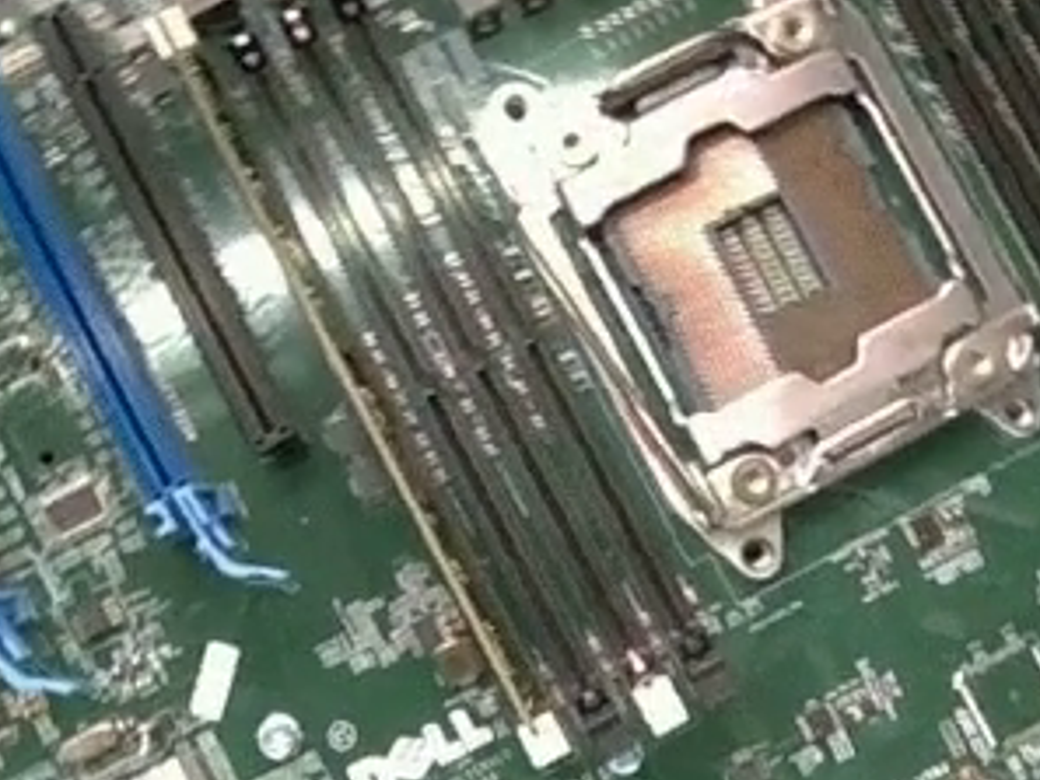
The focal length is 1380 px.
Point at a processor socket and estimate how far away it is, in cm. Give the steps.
Pixel: (765, 253)
Endpoints: (657, 57), (877, 455)
Size in the image = √((877 - 657)² + (455 - 57)²) = 455 px
Actual size ≈ 8.4 cm
Distance from the camera = focal length × actual size / size in the image = 1380 × 8.4 / 455 = 25.5 cm
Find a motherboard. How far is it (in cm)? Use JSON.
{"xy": [351, 362], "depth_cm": 25.2}
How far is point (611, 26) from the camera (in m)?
0.26
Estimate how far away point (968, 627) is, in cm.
25.6
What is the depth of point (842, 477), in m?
0.26
